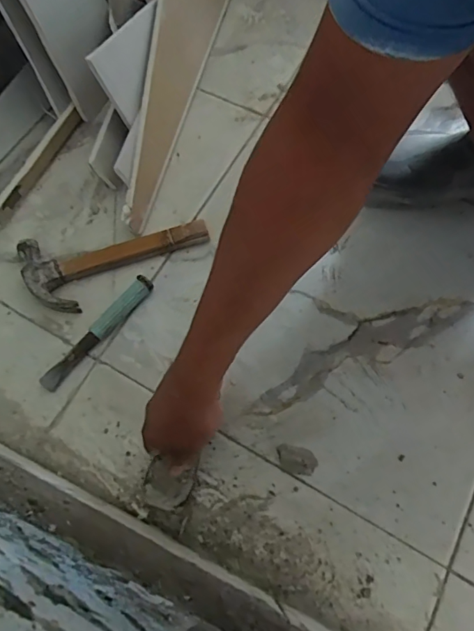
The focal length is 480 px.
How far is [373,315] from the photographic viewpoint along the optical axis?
1.815ft

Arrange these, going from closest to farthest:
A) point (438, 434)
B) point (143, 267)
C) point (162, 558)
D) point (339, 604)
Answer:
point (162, 558), point (339, 604), point (438, 434), point (143, 267)

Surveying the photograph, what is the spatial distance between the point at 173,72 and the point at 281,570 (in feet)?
1.992

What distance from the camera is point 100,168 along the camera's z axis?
56.5 centimetres

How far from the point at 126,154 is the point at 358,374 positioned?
0.369 meters

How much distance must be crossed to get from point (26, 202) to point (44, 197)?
0.023 meters

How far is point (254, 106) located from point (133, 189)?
229mm

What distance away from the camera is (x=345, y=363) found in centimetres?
53.4

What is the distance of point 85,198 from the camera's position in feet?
1.987

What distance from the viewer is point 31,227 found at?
1.922 feet

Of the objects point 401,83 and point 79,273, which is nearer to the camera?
point 401,83

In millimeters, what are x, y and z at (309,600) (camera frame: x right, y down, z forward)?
(65, 258, 455)

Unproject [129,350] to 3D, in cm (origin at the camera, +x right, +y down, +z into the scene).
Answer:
(-12.2, 3.9, 53.4)

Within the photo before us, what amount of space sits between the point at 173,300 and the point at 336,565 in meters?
0.315

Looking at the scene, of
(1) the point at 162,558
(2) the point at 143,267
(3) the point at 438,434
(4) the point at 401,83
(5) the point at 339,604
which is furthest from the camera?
(2) the point at 143,267

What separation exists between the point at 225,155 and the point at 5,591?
1.828ft

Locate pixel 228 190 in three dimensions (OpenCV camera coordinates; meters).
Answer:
(-0.012, -0.163, 0.609)

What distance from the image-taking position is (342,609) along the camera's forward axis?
1.494 ft

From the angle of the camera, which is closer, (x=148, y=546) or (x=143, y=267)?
(x=148, y=546)

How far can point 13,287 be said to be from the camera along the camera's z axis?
1.820 ft

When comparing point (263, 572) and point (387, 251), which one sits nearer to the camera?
point (263, 572)

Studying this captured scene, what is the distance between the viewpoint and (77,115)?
629 millimetres

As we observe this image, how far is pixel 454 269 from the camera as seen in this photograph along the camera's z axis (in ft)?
1.885
